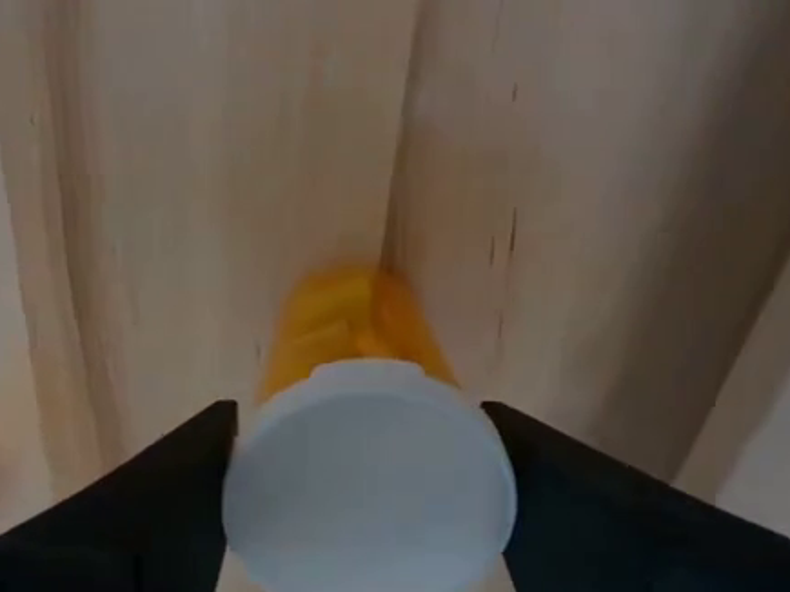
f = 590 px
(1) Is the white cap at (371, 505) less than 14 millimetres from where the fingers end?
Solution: nope
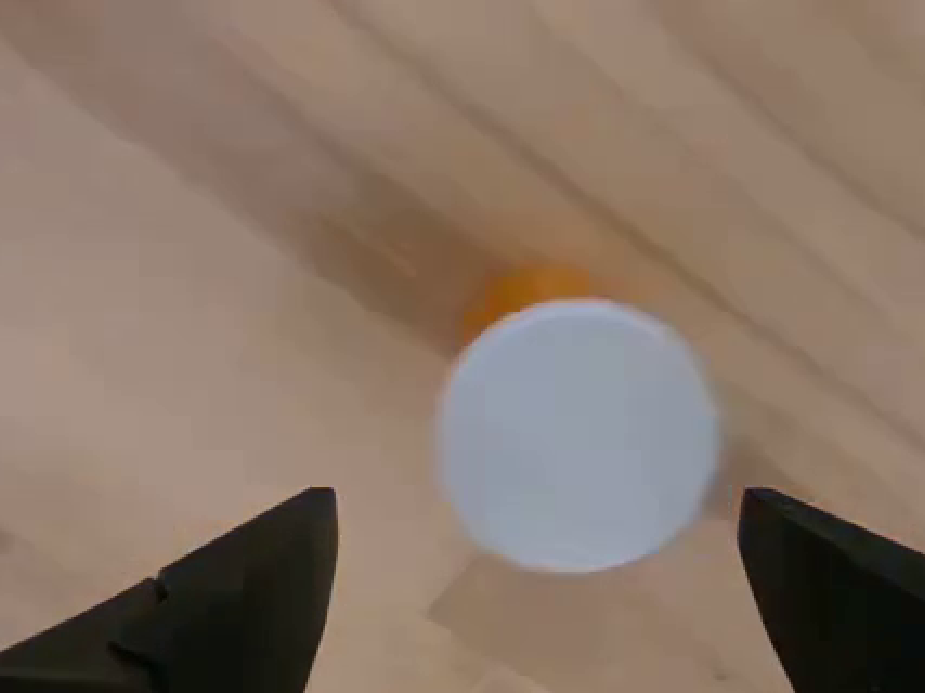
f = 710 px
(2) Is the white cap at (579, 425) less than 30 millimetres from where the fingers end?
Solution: yep
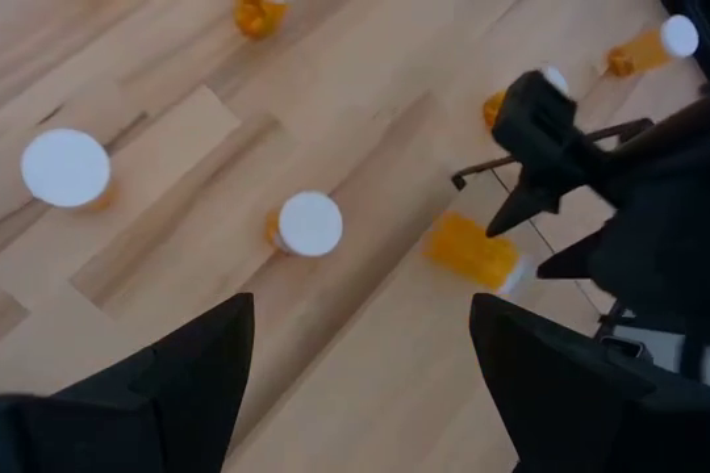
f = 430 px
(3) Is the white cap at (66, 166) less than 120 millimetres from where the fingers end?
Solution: nope
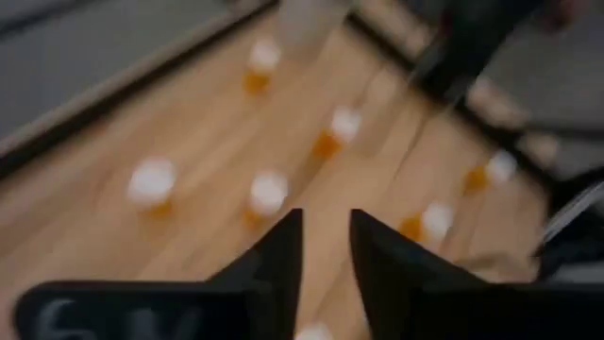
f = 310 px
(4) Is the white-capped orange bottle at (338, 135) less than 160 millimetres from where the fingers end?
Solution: nope
